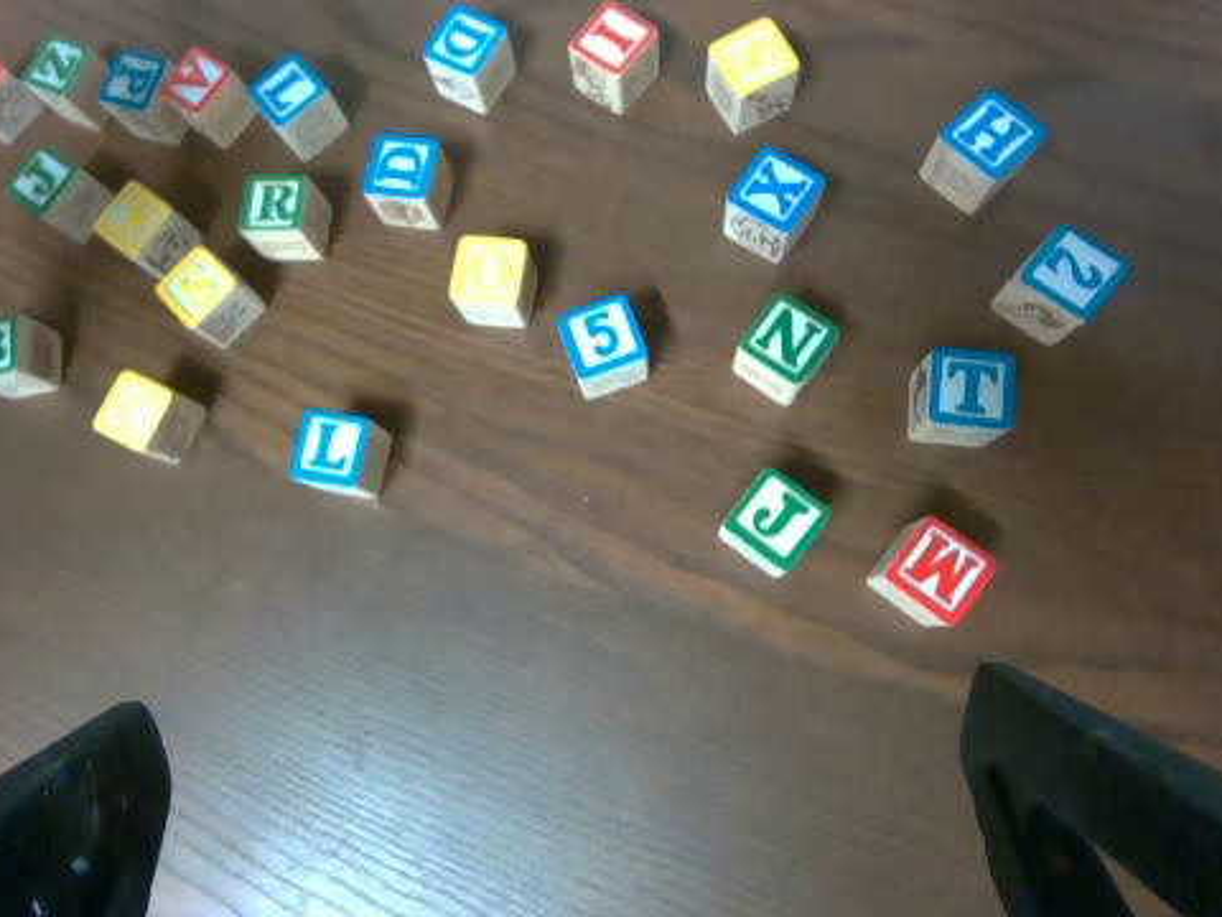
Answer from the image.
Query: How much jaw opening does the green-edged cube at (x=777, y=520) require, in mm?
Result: 30 millimeters
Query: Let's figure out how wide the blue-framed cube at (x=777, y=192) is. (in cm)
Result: 3.4 centimeters
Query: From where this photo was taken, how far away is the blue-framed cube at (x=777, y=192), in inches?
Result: 13.4 inches
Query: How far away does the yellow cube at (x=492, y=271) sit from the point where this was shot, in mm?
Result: 353 millimeters
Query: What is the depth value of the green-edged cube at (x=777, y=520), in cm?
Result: 31.4 centimeters
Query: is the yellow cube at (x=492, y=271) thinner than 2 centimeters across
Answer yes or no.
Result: no
